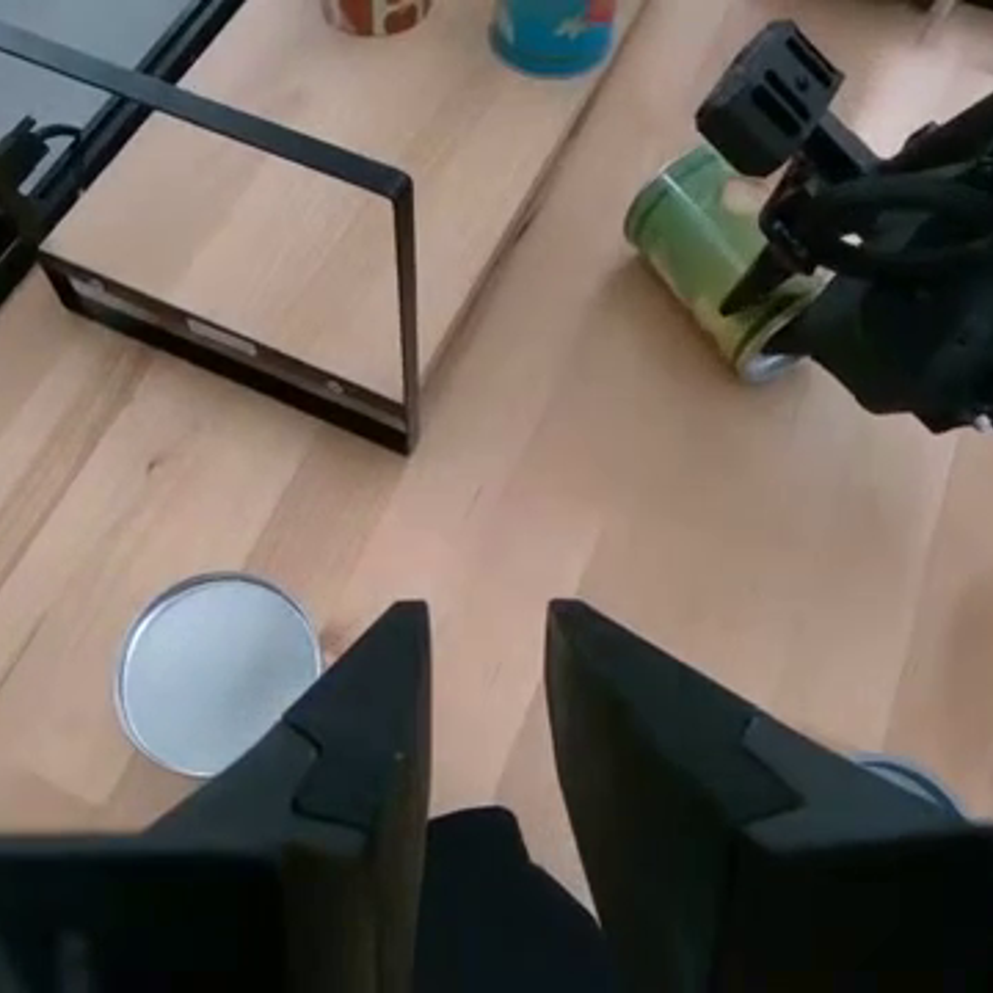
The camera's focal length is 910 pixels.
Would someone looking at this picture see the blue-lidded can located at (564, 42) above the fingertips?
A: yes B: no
A
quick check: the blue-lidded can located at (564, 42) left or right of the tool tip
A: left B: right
B
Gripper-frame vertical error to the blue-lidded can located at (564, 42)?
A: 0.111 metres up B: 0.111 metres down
A
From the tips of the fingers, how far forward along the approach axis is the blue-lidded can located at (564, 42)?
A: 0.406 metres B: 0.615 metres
A
